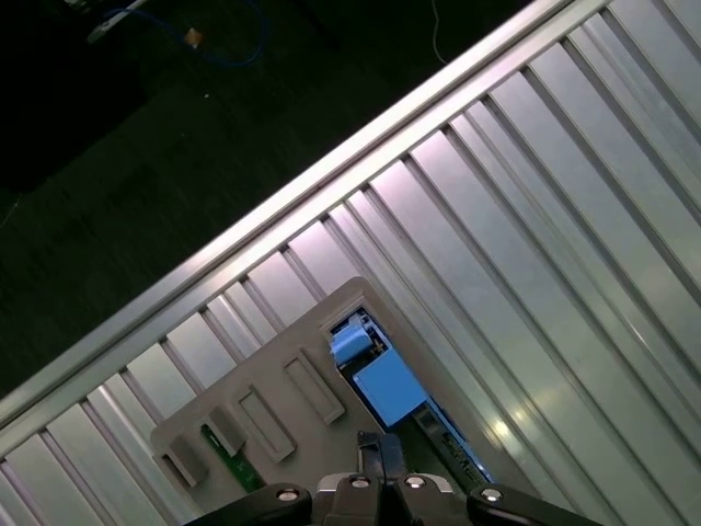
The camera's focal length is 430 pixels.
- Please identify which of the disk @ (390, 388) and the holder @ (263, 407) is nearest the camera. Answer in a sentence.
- Measured from the camera, the closer of the disk @ (390, 388) and the holder @ (263, 407) is the disk.
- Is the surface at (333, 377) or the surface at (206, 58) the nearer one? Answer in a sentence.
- When the surface at (333, 377) and the surface at (206, 58) are compared by distance to the camera, the closer is the surface at (333, 377).
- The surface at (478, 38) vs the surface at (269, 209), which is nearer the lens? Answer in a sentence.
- Looking at the surface at (478, 38) and the surface at (269, 209), the camera sits closer to the surface at (269, 209).
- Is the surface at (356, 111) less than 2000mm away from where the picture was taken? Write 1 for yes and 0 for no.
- 1
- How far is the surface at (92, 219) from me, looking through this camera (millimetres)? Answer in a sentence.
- Measured from the camera, the surface at (92, 219) is 1128mm away.
